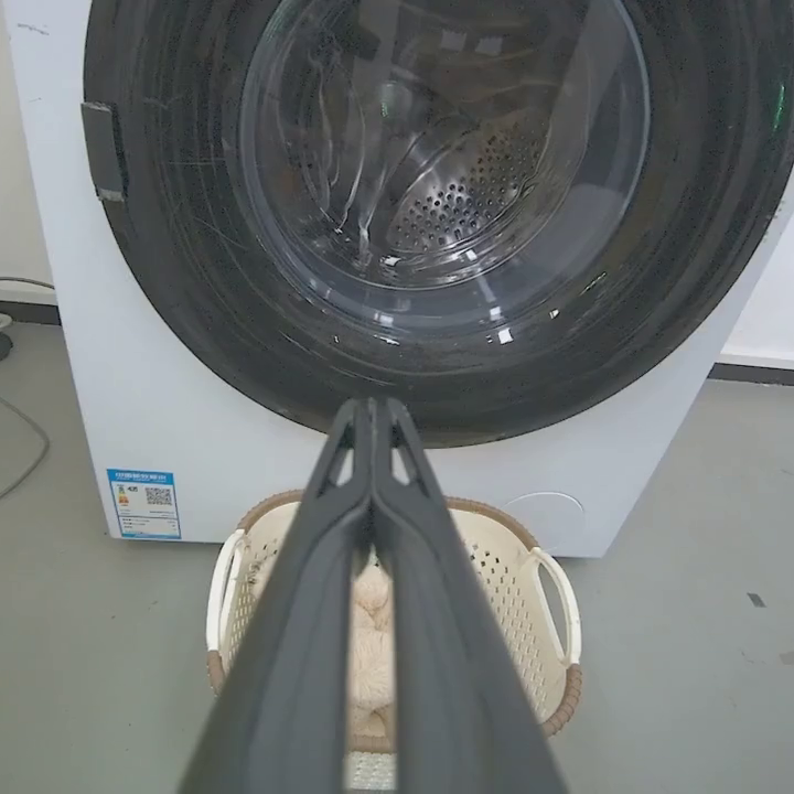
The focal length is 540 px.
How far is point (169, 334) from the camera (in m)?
0.478
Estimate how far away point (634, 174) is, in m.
0.434
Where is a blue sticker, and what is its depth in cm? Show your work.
Position in the image: (140, 489)
Opposite edges: (114, 503), (176, 503)
Apparent span = 176 - 114 = 62 px
Real span ~ 7.0 cm
Distance from the camera = focal length * real span / apparent span = 540 * 7.0 / 62 = 61.0 cm
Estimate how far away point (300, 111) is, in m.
0.420
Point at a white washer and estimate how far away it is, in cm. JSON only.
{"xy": [601, 122], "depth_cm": 42.8}
